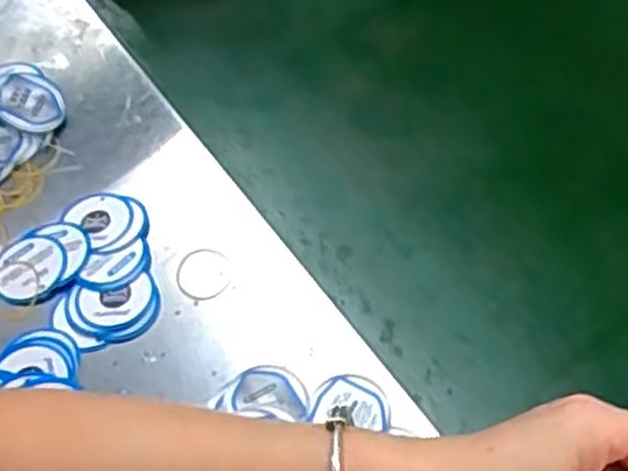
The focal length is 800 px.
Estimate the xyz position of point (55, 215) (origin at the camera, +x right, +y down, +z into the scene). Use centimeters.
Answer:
(-16.8, -1.3, 53.5)

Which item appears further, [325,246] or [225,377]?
[325,246]

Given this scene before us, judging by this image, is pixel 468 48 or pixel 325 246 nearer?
pixel 325 246

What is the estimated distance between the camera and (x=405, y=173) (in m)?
0.579

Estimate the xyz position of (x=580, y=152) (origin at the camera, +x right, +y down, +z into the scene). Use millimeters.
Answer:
(200, -62, 583)

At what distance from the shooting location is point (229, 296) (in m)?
0.505

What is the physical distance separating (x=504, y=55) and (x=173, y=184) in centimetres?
28.5

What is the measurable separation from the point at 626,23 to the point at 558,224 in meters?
0.226

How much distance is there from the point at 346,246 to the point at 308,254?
1.05 inches

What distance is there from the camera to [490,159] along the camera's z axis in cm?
58.1

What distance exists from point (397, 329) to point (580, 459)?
0.212 meters

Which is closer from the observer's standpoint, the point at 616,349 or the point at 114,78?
the point at 616,349

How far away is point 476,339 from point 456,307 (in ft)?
0.087

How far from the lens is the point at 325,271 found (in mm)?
544

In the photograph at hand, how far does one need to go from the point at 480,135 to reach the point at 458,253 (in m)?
0.108

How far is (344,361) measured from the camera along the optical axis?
0.476 m

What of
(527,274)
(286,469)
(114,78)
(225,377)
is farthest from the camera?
(114,78)

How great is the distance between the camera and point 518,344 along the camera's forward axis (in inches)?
19.71

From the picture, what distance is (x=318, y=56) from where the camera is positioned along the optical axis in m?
0.645

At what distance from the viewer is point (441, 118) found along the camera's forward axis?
0.606 m

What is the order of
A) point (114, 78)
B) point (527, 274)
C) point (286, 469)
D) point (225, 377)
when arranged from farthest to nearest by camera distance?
point (114, 78), point (527, 274), point (225, 377), point (286, 469)

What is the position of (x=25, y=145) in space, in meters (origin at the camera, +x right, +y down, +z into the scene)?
(-0.195, -0.061, 0.556)

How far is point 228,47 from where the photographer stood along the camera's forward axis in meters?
0.662
